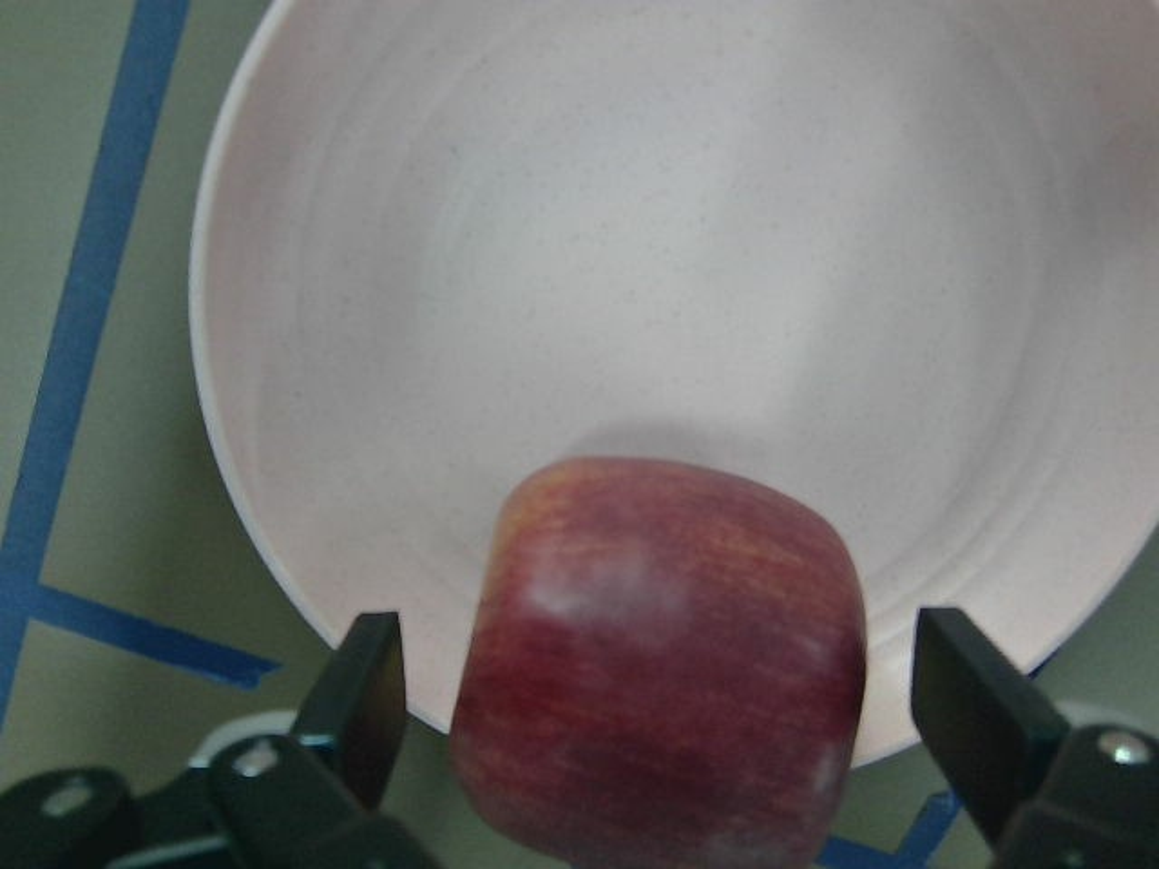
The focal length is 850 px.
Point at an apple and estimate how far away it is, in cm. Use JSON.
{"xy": [661, 652], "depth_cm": 13.0}
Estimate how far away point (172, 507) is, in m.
0.193
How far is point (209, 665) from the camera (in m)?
0.204
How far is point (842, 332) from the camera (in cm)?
18.4
